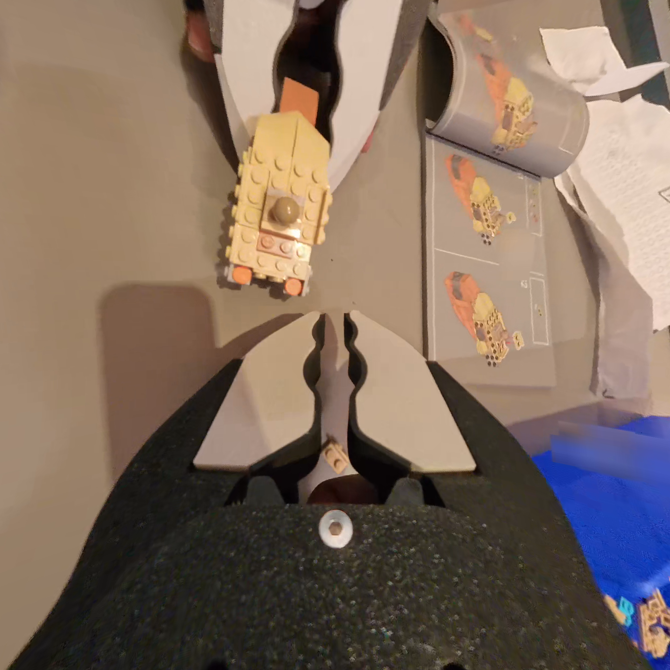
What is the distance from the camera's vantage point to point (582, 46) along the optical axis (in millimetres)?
282

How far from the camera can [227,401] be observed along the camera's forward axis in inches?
3.11

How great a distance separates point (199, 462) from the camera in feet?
0.209

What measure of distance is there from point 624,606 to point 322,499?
0.898 feet

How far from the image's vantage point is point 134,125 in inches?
5.72

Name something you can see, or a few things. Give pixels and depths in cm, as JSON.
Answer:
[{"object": "small tan plate", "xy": [335, 458], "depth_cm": 15.9}, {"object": "nose", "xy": [299, 98], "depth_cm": 13.1}, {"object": "model", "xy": [279, 203], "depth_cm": 11.7}]

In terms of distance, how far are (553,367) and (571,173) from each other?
18.5cm

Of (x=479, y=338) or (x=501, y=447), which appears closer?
(x=501, y=447)

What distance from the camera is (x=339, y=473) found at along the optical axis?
159mm

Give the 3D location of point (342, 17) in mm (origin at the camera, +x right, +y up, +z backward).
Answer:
(3, 134, -119)

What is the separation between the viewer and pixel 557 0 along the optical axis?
12.02 inches

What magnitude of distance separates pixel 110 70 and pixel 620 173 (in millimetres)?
395

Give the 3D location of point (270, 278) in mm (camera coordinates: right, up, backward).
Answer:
(-31, 27, -135)

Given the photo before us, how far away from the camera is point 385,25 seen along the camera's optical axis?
124 mm

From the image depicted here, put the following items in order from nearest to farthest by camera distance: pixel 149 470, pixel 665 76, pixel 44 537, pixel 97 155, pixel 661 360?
pixel 149 470 < pixel 44 537 < pixel 97 155 < pixel 661 360 < pixel 665 76

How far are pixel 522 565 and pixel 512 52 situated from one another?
0.360m

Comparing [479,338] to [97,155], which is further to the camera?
[479,338]

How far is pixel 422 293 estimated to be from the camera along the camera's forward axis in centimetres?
19.7
